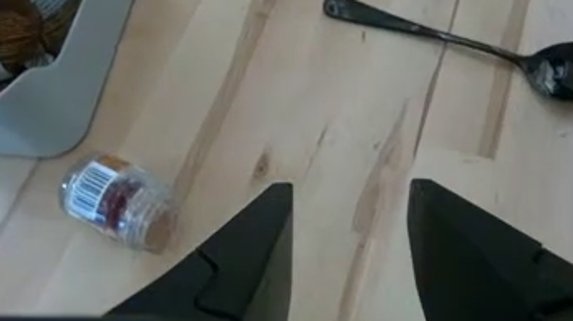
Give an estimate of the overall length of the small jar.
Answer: about 6.2 centimetres
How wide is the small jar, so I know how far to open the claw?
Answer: about 3.7 centimetres
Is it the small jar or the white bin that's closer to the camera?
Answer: the small jar
